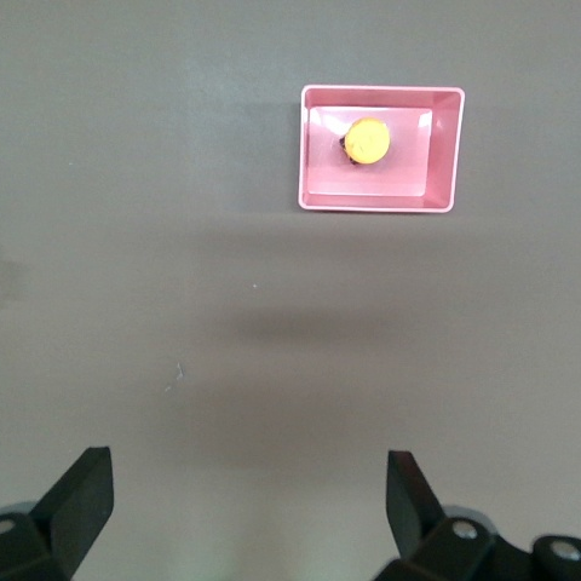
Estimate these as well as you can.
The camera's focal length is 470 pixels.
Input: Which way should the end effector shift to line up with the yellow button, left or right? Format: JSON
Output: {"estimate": "right"}
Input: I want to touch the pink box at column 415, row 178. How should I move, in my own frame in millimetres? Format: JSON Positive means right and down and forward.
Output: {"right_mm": 153, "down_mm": -141, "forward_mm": 352}
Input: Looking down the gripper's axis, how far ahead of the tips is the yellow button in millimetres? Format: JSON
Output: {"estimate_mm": 266}
